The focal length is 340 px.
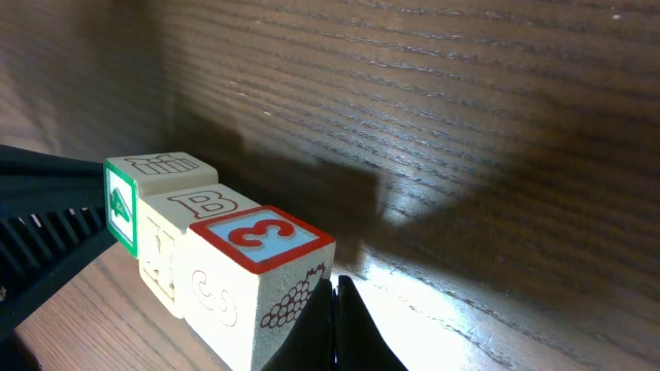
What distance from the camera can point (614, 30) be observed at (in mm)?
75

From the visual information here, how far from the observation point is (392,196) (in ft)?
0.348

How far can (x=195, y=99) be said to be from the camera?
141 mm

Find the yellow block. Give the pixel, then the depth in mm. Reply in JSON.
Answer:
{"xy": [180, 222], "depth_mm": 101}

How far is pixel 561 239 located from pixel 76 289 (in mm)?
269

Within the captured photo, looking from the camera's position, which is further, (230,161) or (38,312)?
(38,312)

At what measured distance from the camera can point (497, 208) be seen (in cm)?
9.2

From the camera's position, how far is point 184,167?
0.423 ft

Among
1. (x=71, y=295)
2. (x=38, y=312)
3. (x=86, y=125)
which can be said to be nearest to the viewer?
(x=86, y=125)

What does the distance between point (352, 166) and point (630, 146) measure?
0.071 m

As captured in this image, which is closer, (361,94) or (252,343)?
(252,343)

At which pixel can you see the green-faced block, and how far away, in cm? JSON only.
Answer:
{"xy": [122, 205], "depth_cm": 12.2}

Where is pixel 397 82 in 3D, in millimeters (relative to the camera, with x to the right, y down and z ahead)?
(21, -30, 100)

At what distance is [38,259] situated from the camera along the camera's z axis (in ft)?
0.423

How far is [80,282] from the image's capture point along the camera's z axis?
215 mm

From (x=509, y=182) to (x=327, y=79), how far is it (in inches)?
2.50

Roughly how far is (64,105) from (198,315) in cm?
17.1

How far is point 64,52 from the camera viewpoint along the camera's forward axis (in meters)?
0.184

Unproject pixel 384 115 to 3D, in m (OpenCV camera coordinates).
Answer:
(0.018, -0.021, 0.103)
